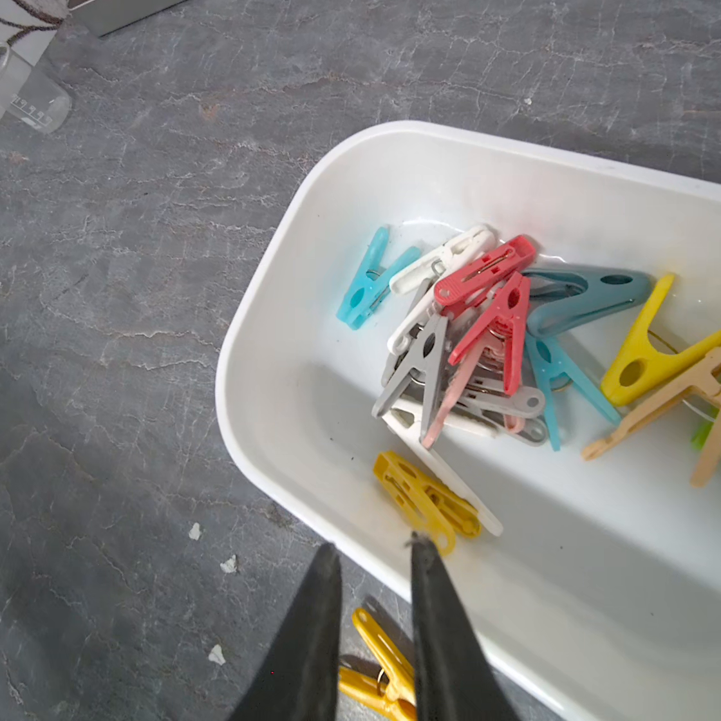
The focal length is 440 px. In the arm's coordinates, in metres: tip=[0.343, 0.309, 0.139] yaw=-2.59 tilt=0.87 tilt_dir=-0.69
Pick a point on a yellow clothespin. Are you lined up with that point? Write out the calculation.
Yellow clothespin: at (425, 498)
Spot straight below the gripper: (456, 530)
Gap right in the image ≈ -0.012 m
Gap up in the image ≈ 0.012 m
Image right, in the arm's axes = (cos(yaw), sin(yaw)) = (cos(-2.59), sin(-2.59)) = (-0.852, -0.524)
Image up, in the arm's axes = (-sin(yaw), cos(yaw)) = (0.524, -0.852)
Move = gap right * image right + gap up * image up = -0.012 * (-0.852, -0.524) + 0.012 * (0.524, -0.852) = (0.017, -0.004) m
Goal = tip + move = (0.343, 0.309) + (0.017, -0.004) = (0.360, 0.305) m
Distance to move = sqrt(0.017^2 + (-0.004)^2) = 0.017 m
Lined up (within 0.02 m)? 0.017 < 0.02, so yes
